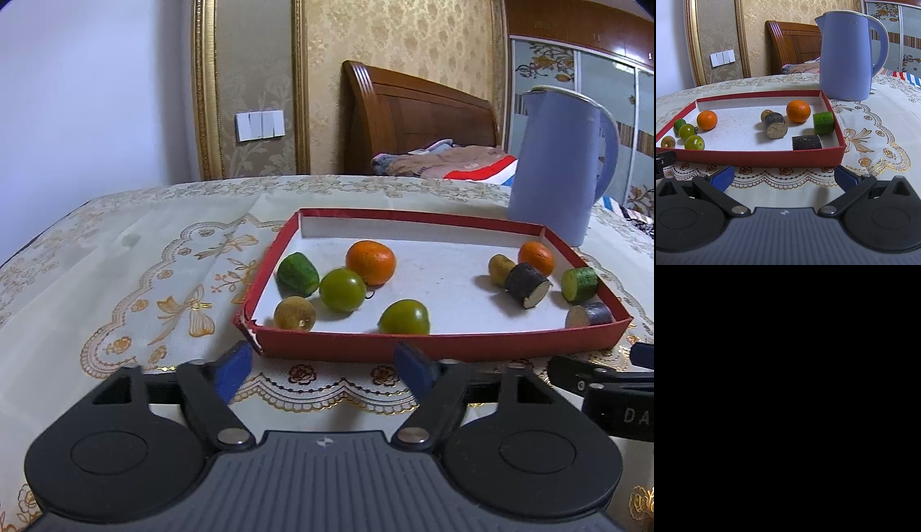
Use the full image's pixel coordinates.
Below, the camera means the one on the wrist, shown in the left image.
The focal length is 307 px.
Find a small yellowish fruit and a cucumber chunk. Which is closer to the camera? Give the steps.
Small yellowish fruit: at (294, 313), depth ≈ 20.9 cm
Cucumber chunk: at (297, 273), depth ≈ 24.6 cm
Depths: 20.9 < 24.6
Closer: small yellowish fruit
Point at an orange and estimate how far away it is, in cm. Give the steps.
Position in the image: (371, 262)
Endpoints: (353, 244), (390, 277)
Size in pixels = √((390 − 353)² + (277 − 244)²) = 50 px
Physical size ≈ 4.3 cm
Distance from the camera = focal length × physical size / size in pixels = 307 × 4.3 / 50 = 26.4 cm
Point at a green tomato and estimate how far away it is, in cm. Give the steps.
Position in the image: (404, 317)
Endpoints: (380, 317), (429, 317)
Size in pixels = 429 − 380 = 49 px
Physical size ≈ 3.2 cm
Distance from the camera = focal length × physical size / size in pixels = 307 × 3.2 / 49 = 20.0 cm
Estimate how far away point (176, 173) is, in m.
0.845
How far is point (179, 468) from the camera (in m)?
0.046
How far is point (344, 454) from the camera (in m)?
0.055
